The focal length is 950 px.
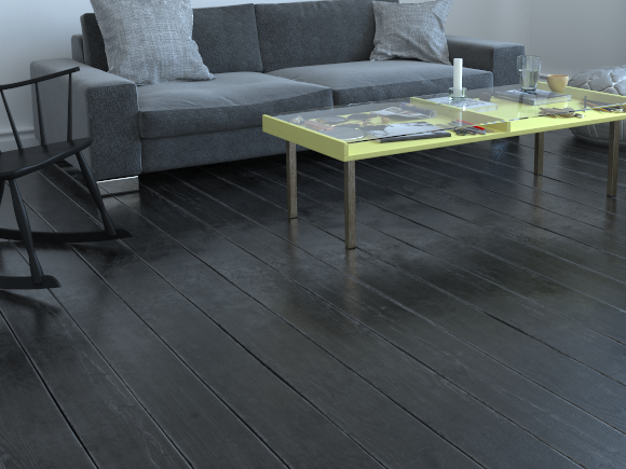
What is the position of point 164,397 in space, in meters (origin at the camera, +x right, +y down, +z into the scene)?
(-0.36, 0.39, 2.32)

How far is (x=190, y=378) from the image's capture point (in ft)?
7.92

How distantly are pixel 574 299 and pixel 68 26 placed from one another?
314 cm

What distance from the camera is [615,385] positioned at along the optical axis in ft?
7.77

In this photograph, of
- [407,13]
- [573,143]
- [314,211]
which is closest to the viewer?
[314,211]

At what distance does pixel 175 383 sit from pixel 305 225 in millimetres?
1315

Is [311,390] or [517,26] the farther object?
[517,26]

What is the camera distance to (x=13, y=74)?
4.81 m

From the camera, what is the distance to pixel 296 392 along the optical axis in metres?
2.34

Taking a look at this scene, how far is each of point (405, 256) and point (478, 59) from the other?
2047mm

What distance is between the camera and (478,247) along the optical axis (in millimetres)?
3347

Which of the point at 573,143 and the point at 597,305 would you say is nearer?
the point at 597,305

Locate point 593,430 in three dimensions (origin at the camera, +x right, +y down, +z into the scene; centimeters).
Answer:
(61, 42, 217)

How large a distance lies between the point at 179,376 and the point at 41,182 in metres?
2.14

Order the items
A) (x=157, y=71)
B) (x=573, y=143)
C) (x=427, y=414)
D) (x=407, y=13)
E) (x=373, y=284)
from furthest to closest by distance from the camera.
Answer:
(x=407, y=13) → (x=573, y=143) → (x=157, y=71) → (x=373, y=284) → (x=427, y=414)

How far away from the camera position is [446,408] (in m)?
2.27

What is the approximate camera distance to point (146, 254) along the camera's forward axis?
3308 mm

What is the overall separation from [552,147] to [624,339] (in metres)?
2.31

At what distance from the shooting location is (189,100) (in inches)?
163

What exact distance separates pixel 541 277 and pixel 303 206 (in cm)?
112

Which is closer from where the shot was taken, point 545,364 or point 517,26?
point 545,364

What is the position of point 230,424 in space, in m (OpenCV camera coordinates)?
(-0.19, 0.42, 2.20)

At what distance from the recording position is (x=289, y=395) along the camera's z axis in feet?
7.64
